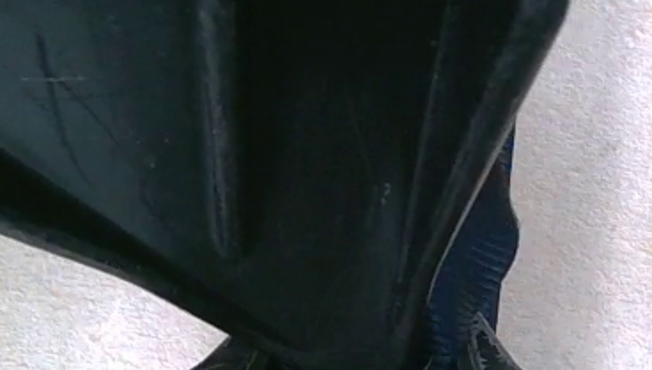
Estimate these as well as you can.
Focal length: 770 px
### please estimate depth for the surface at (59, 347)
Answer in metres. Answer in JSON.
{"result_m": 0.173}

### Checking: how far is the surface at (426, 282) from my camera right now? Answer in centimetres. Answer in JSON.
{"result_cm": 8.9}

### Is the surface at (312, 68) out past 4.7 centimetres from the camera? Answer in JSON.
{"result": true}

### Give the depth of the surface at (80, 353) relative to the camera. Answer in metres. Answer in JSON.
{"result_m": 0.172}

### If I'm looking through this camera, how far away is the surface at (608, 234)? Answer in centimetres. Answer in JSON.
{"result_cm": 15.7}

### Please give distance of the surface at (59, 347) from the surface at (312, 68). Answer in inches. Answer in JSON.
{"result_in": 5.0}

